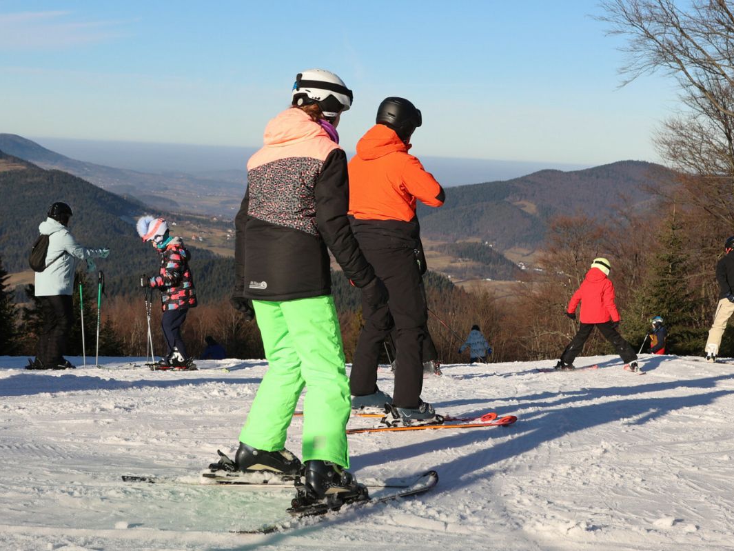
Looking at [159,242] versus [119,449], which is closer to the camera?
[119,449]

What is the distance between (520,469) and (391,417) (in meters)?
1.17

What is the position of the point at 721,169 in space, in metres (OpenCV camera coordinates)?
(13.83, -4.11, 30.85)

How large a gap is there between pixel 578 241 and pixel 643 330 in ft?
94.3

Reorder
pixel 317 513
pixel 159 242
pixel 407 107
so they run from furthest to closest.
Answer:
pixel 159 242
pixel 407 107
pixel 317 513

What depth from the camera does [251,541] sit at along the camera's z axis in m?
3.06

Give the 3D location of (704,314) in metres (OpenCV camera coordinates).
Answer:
(15.58, 1.78, 36.61)

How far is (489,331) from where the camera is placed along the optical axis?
6207 centimetres

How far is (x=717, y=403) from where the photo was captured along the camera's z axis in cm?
831

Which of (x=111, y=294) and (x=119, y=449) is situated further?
(x=111, y=294)

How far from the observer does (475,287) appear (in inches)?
2692

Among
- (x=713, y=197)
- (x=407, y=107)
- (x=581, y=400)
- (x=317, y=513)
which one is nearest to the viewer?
(x=317, y=513)

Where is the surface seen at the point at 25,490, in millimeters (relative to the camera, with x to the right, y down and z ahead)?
(-1588, 999, 3636)

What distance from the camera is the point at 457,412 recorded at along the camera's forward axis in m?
6.81

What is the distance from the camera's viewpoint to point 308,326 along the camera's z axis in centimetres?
352

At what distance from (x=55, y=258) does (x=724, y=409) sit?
25.7ft

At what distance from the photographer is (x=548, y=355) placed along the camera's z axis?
52.4 metres

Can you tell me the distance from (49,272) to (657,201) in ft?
107

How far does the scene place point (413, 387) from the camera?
5.59 metres

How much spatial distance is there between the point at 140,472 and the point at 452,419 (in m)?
2.52

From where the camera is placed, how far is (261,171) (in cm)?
369

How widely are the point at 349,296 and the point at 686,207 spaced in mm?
43216

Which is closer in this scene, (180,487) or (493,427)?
(180,487)
